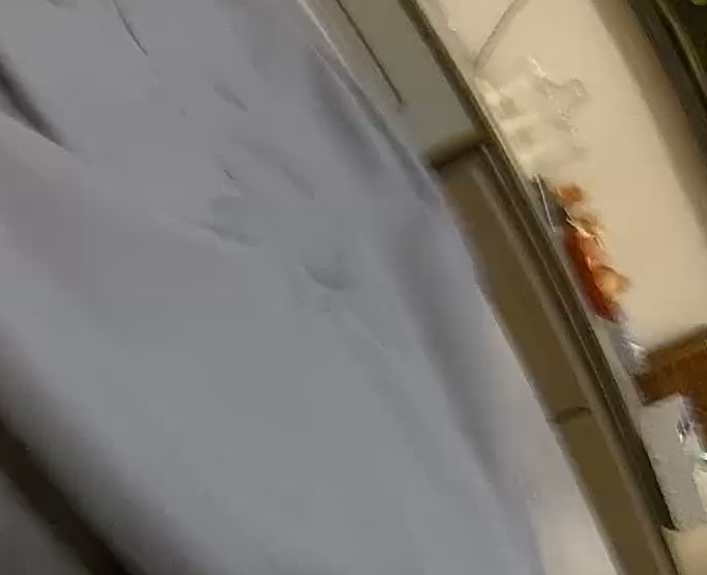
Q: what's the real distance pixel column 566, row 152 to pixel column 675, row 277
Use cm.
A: 49.4 cm
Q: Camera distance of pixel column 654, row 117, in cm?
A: 167.7 cm
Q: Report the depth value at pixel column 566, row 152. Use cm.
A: 155.4 cm
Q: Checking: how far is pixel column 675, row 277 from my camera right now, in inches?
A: 71.0 in
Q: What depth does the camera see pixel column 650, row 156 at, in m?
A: 1.714 m
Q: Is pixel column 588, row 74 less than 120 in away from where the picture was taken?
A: yes
